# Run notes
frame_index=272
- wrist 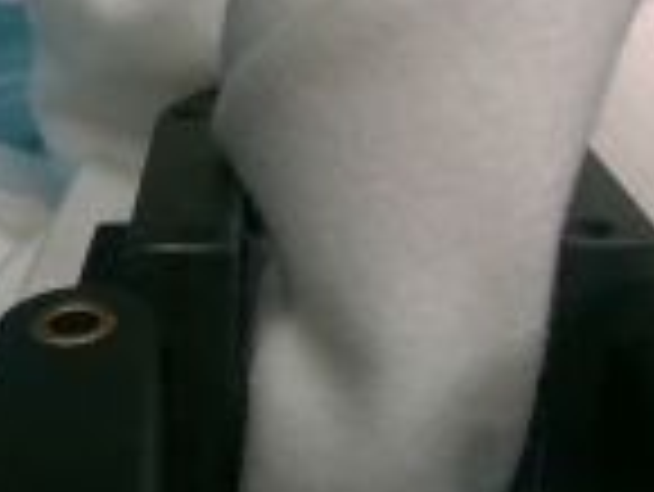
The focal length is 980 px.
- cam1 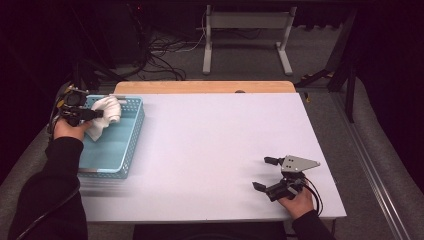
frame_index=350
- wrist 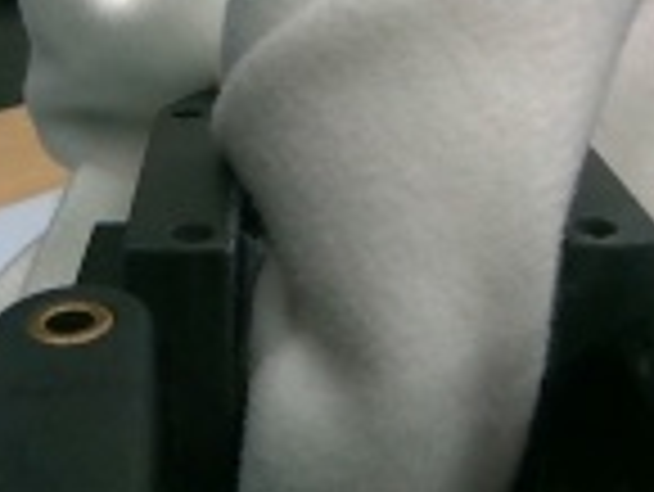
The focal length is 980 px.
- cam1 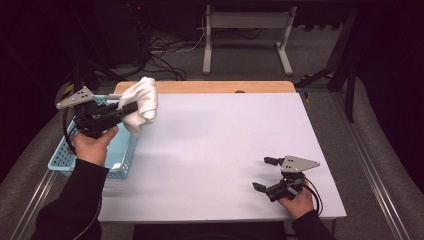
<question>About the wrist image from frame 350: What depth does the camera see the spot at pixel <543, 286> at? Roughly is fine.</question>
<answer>Judging by eye, the spot at pixel <543, 286> is 8 cm from the camera.</answer>
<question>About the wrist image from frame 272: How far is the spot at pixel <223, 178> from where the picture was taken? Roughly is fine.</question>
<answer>The camera sees the spot at pixel <223, 178> at a depth of 9 cm.</answer>
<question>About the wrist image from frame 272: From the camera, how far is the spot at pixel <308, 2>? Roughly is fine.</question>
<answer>The z-distance from the camera to the spot at pixel <308, 2> is 8 cm.</answer>
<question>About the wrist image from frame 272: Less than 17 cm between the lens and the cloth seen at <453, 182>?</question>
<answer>yes</answer>
